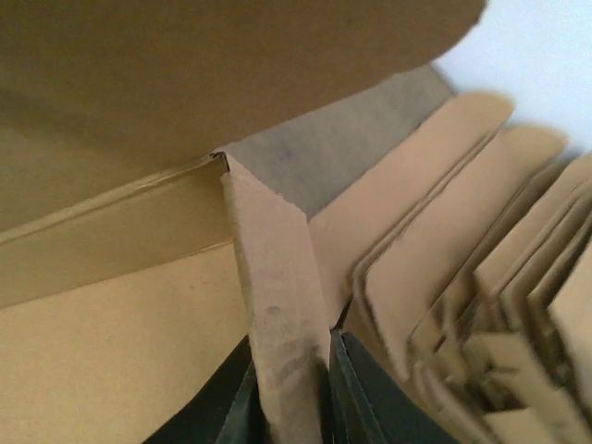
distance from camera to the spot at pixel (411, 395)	0.24 m
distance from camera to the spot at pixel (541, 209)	0.31 m
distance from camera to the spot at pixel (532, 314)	0.24 m
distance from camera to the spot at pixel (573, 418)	0.21 m
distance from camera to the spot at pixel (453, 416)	0.21 m
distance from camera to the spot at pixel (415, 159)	0.33 m
